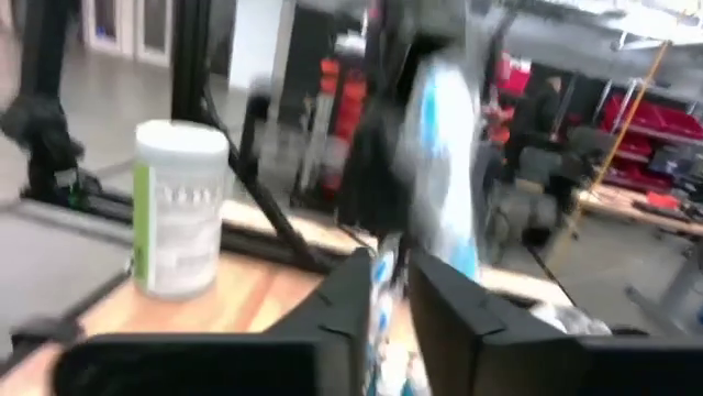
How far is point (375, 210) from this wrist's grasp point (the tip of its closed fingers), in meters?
0.06

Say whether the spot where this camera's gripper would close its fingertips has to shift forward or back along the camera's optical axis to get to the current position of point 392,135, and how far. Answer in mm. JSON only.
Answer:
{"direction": "forward", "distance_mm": 52}

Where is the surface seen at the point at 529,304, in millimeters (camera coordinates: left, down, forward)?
(-310, 183, 617)

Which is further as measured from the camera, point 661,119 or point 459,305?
point 661,119

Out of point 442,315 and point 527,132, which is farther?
point 527,132

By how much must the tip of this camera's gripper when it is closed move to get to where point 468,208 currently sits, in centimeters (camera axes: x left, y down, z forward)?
(-3.2, -1.5, 2.2)

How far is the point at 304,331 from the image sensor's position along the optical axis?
58 millimetres

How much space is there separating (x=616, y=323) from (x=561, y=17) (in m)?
3.65

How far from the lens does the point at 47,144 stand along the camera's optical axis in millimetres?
541

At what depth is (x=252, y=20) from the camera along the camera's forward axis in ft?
14.88

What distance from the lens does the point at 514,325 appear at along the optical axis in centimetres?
6.0

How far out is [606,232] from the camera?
4052mm

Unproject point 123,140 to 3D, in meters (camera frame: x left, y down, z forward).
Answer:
(2.093, -0.542, 3.195)

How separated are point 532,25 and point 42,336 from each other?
16.905ft

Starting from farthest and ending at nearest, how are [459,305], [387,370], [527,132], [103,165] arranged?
[103,165]
[527,132]
[387,370]
[459,305]

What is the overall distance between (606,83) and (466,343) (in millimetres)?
5384

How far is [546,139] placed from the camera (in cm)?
197.7

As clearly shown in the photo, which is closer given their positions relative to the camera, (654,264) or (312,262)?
(312,262)

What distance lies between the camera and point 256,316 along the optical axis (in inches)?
18.54

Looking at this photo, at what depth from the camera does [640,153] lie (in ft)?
13.80

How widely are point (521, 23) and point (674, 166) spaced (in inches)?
98.14

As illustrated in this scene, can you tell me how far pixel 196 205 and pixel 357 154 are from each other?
320mm

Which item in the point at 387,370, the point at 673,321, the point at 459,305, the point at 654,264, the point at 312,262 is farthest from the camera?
the point at 654,264

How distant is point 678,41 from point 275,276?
5.56m

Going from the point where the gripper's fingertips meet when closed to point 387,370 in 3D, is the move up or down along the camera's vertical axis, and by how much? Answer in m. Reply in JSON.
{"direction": "down", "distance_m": 0.130}

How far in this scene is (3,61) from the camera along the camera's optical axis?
158.6cm

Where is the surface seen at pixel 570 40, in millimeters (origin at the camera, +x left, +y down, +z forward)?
(-2636, -1935, 4250)
